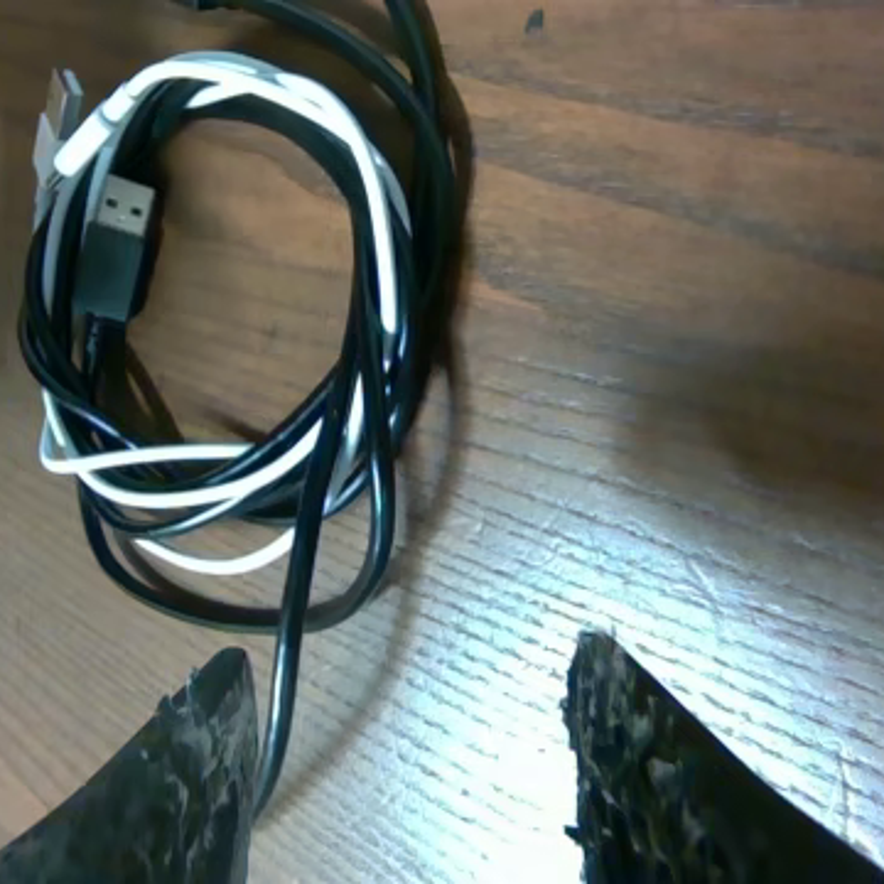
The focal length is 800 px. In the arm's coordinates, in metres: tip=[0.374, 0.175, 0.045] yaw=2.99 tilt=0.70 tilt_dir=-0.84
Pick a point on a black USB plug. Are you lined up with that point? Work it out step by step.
Black USB plug: pixel (124, 232)
Where the gripper would land if lowered straight down: (562, 634)
Error right in the image ≈ -0.105 m
Error up in the image ≈ 0.083 m
Image right, in the arm's axes = (cos(yaw), sin(yaw)) = (cos(2.99), sin(2.99)) = (-0.989, 0.151)
Image up, in the arm's axes = (-sin(yaw), cos(yaw)) = (-0.151, -0.989)
Move = error right × image right + error up × image up = -0.105 × (-0.989, 0.151) + 0.083 × (-0.151, -0.989) = (0.091, -0.098) m
Target = tip + move = (0.374, 0.175) + (0.091, -0.098) = (0.465, 0.077) m
Distance to move = √(0.091² + (-0.098)²) = 0.134 m
Lined up (within 0.02 m)? 0.134 ≥ 0.02, so no
